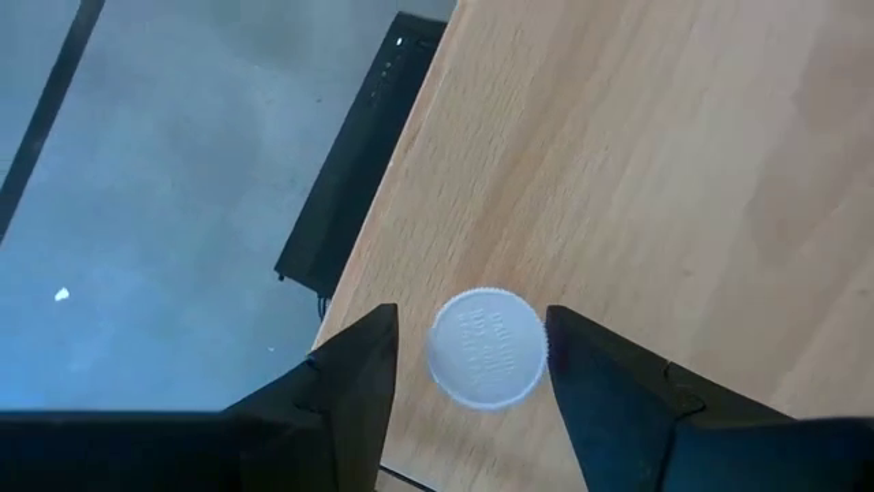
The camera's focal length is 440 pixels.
The true width of the white-capped bottle is 23 millimeters.
Looking through the camera, the white-capped bottle is about 85 millimeters away.
